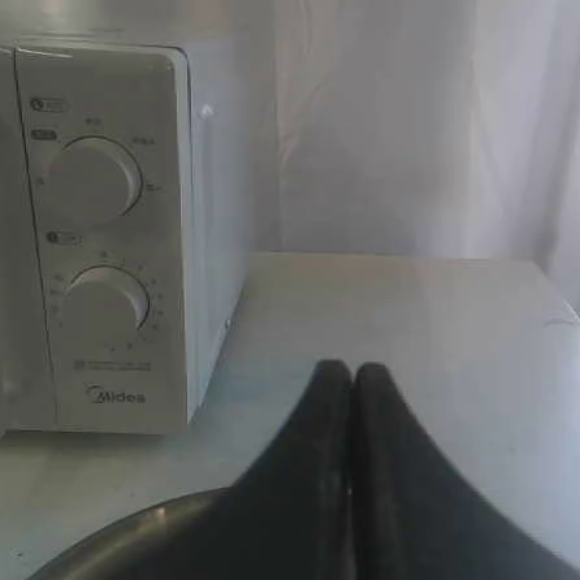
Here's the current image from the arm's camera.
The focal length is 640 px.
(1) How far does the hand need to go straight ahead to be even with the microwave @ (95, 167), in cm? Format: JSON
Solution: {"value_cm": 22.6}
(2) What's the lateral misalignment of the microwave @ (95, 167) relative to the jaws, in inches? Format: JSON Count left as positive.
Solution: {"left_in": 5.1}
